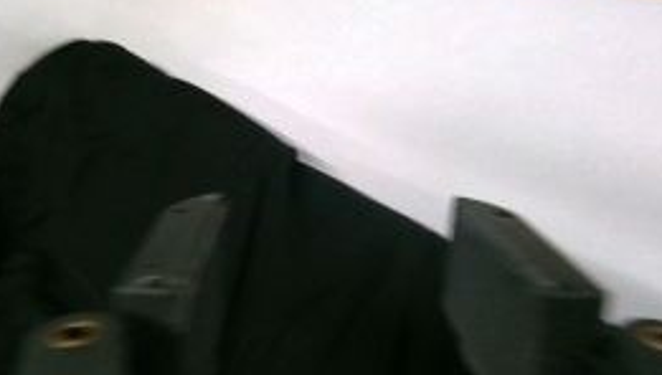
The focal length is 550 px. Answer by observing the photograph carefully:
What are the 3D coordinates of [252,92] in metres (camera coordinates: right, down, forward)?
(-0.033, -0.039, 0.228)

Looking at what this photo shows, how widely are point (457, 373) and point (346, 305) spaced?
3.4 centimetres

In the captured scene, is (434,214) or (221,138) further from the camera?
(221,138)

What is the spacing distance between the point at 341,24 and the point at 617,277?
14.8cm

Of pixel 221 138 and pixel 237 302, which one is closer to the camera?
pixel 237 302

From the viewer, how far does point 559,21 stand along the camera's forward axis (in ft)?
0.668

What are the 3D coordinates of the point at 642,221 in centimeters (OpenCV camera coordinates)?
(8.1, 0.9, 15.1)

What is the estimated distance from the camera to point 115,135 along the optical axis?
0.218 metres

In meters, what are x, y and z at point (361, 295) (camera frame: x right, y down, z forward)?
(0.008, 0.030, 0.152)

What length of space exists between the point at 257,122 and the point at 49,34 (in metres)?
0.189

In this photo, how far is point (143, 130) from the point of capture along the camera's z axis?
0.710ft

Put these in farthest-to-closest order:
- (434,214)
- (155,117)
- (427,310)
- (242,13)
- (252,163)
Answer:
(242,13)
(155,117)
(252,163)
(434,214)
(427,310)

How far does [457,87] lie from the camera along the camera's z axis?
198 mm

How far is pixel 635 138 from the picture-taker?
16.7 centimetres

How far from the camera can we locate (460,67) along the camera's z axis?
20.3 cm

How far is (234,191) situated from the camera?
0.187 m

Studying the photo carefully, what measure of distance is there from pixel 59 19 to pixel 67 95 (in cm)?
11.3

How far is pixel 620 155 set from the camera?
165 mm

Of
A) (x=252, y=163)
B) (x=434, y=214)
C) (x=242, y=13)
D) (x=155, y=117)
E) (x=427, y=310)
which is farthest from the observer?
(x=242, y=13)

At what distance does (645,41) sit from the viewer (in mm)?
188

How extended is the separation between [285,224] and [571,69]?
107 mm

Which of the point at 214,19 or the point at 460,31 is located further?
the point at 214,19

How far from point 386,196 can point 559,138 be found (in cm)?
5.4
